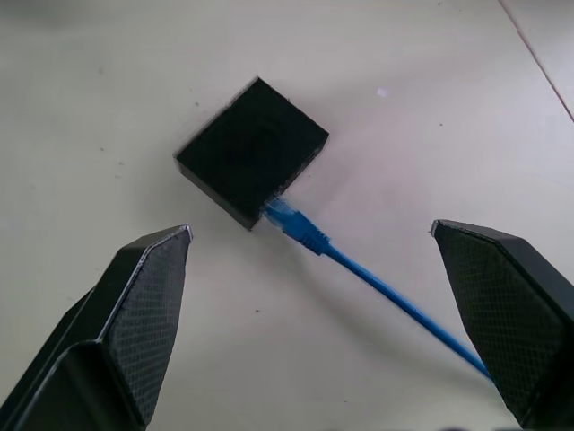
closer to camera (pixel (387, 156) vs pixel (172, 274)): Pixel (172, 274)
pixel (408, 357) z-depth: 15cm
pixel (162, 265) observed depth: 8cm
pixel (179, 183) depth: 16cm
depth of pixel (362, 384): 15cm
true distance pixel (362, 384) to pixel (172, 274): 10cm
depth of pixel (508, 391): 7cm
